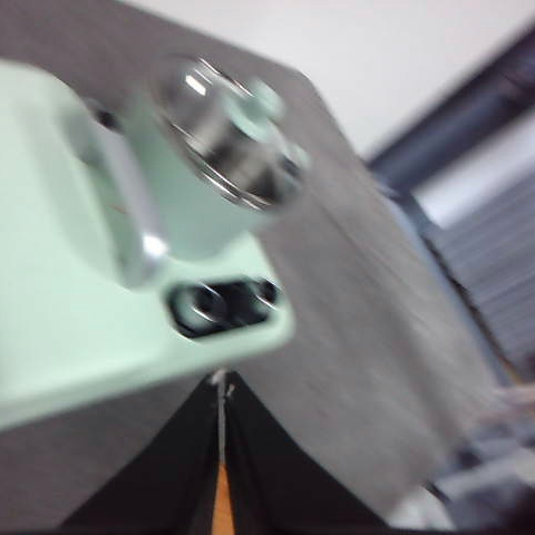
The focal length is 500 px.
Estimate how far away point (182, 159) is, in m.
0.361
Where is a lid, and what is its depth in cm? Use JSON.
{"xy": [219, 119], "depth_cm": 41.1}
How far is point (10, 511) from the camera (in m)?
0.301
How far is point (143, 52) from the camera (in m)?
0.701
